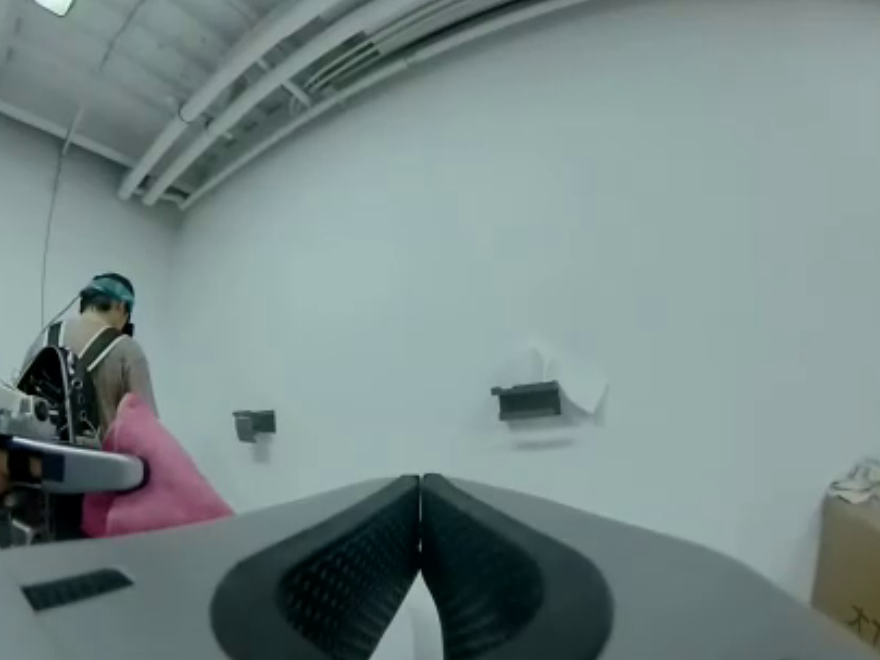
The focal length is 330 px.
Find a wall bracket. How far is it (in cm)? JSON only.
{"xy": [531, 402], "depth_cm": 83.5}
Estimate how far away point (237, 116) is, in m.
1.323
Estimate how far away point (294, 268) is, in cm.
133.8
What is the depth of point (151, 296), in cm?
180.5
